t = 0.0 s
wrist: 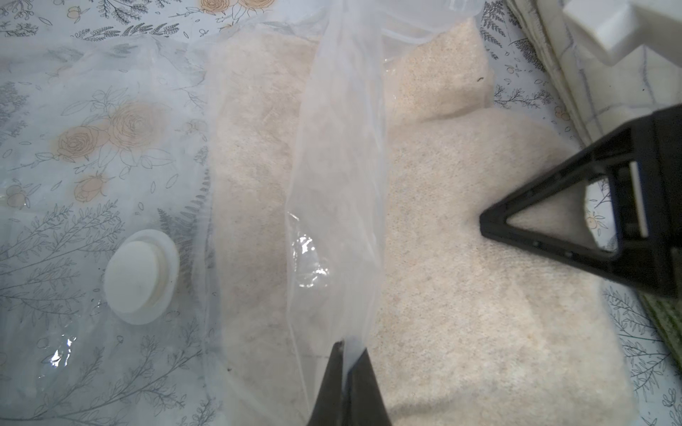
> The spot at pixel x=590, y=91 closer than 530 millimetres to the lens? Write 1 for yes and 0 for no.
1
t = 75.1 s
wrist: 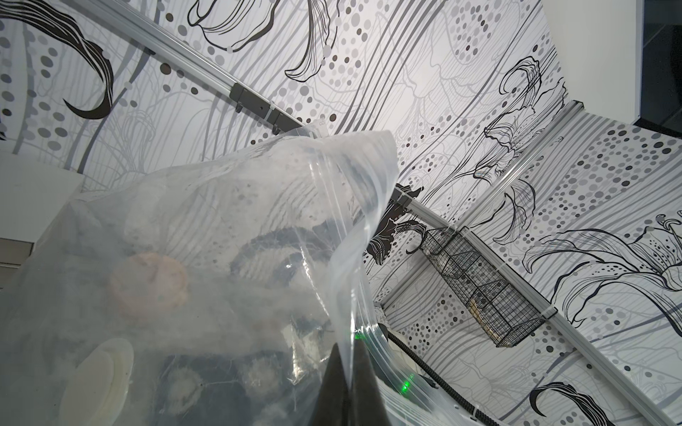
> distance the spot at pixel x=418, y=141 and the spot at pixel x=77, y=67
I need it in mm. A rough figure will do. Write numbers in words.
six hundred sixty-nine millimetres
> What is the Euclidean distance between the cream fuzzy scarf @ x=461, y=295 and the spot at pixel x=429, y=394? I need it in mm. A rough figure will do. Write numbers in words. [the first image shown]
fifty-six millimetres
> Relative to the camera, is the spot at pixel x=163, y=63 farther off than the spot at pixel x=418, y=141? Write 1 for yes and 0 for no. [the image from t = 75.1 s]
0
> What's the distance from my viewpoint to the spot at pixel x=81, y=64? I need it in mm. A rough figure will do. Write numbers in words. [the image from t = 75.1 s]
three hundred fifty-five millimetres
